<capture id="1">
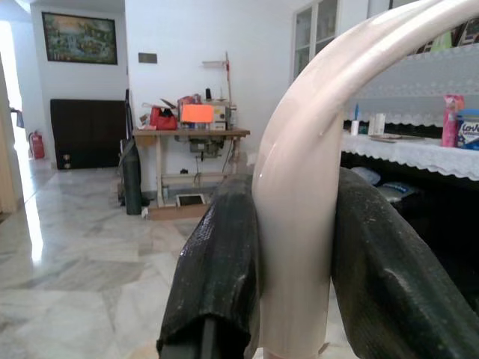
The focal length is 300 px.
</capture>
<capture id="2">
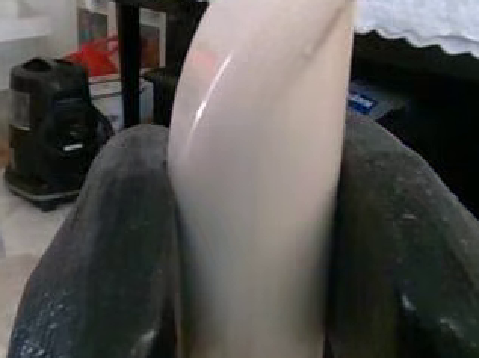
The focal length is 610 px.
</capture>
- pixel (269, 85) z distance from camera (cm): 7
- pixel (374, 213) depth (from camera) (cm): 7
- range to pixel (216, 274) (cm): 8
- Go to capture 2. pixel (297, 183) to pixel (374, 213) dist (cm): 1
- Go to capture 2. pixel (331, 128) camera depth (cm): 7
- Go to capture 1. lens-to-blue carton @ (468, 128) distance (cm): 128
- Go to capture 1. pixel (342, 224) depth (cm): 7
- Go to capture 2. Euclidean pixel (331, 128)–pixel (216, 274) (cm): 2
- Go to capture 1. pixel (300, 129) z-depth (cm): 7
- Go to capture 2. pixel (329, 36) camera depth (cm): 7
